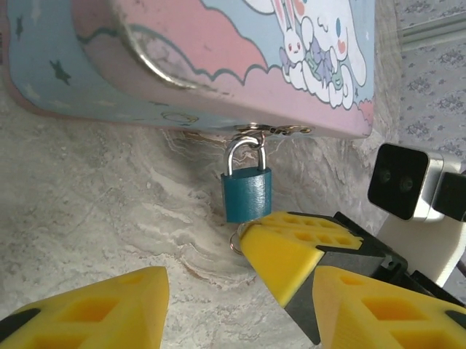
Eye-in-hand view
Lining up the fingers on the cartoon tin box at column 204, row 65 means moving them 0.8cm left and 6.6cm up.
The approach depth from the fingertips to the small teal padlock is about 5.0cm.
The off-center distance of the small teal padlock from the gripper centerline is 0.3cm right.
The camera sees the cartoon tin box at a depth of 6.2cm.
